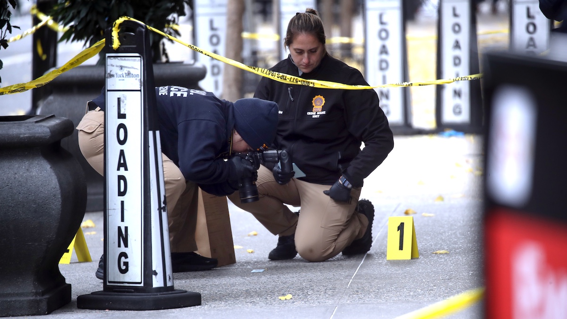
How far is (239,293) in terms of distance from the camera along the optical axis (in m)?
7.06

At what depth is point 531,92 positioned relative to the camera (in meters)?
2.56

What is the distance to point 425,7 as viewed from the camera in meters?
49.5

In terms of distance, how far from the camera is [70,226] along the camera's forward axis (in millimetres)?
6516

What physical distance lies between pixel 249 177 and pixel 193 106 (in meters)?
0.70

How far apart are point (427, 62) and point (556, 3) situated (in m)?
31.8

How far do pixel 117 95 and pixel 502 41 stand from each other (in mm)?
21132

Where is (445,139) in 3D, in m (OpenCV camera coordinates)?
(2.38, -0.30, 20.41)

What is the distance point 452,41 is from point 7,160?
14.6 metres

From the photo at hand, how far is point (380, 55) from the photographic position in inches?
809

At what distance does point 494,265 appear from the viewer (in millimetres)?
2693

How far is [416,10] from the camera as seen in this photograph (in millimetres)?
59281

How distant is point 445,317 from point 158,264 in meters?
1.30

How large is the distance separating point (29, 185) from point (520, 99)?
13.2 ft

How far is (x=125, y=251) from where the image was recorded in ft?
20.4

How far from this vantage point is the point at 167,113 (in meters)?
7.12

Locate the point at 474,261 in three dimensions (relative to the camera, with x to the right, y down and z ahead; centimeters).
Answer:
(110, 59, 801)

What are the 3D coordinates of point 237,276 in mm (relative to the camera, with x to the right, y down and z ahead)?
(-265, 673, 7961)

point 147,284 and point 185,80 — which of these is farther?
point 185,80

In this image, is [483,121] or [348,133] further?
[348,133]

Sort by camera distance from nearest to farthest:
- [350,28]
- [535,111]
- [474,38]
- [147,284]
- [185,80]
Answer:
[535,111]
[147,284]
[185,80]
[474,38]
[350,28]

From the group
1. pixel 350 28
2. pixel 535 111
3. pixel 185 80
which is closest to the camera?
pixel 535 111
